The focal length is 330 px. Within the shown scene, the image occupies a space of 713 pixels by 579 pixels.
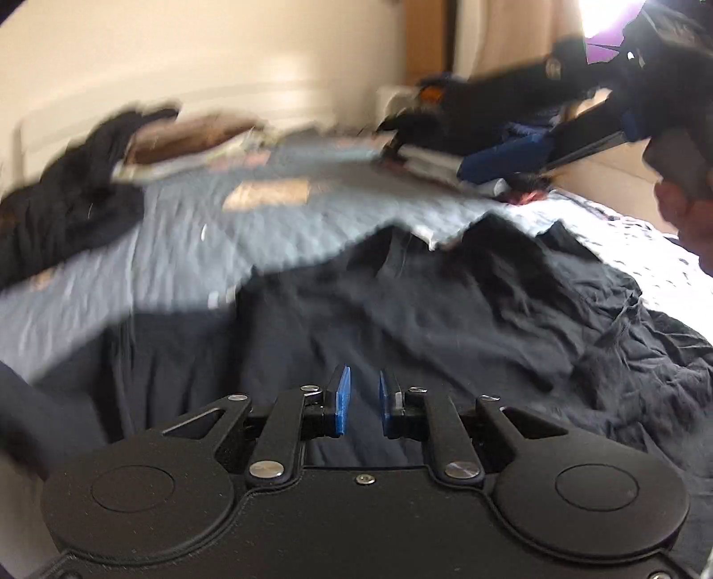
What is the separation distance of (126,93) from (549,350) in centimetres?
184.3

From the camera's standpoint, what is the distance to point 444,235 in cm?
51.5

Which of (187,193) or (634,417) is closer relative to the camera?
(634,417)

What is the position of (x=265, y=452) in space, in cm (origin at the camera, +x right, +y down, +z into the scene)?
(-2.2, 3.5, 6.6)

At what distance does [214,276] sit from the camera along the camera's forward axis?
0.410m

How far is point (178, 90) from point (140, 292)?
1.448 m

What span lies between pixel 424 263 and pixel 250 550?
0.400 metres

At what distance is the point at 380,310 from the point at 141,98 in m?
1.649

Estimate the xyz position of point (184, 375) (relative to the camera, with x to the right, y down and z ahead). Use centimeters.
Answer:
(-13.4, 6.1, 21.8)

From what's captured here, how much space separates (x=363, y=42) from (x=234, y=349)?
2.157 m

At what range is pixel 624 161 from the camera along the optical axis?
41.90 inches

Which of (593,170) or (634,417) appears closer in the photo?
(634,417)

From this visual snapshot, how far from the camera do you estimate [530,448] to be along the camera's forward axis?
0.213 feet

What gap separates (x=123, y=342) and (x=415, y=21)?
7.568 ft

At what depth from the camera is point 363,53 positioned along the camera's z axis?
1.703m

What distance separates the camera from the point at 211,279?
0.401 metres

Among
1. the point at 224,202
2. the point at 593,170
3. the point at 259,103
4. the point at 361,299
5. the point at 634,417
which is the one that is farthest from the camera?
the point at 259,103

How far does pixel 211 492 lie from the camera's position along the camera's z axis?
0.169ft

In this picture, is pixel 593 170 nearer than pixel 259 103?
Yes

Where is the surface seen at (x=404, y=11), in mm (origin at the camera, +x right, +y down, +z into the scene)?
(280, -1973, 1694)

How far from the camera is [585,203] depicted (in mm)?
757

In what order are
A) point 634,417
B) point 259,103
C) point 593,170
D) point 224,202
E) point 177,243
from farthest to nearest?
point 259,103 → point 593,170 → point 224,202 → point 177,243 → point 634,417

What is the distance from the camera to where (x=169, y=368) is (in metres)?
0.221
